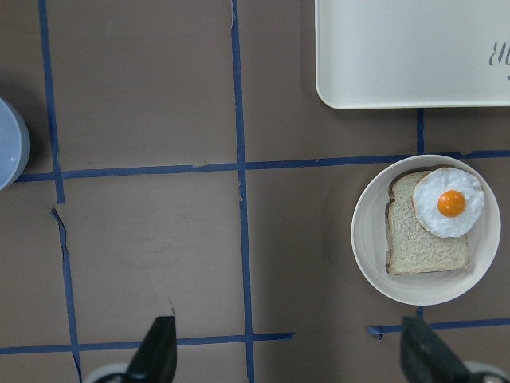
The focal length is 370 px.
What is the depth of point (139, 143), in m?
0.48
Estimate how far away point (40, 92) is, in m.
0.47
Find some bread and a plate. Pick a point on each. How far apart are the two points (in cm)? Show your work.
Bread: at (417, 251), depth ≈ 48.8 cm
Plate: at (425, 289), depth ≈ 50.1 cm
Offset in the image plane ≈ 5.6 cm
Depth offset = 50.1 - 48.8 = 1.3 cm
Straight-line distance = √(offset in the image plane² + depth offset²) = √(5.6² + 1.3²) = 5.7 cm
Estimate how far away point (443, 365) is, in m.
0.11
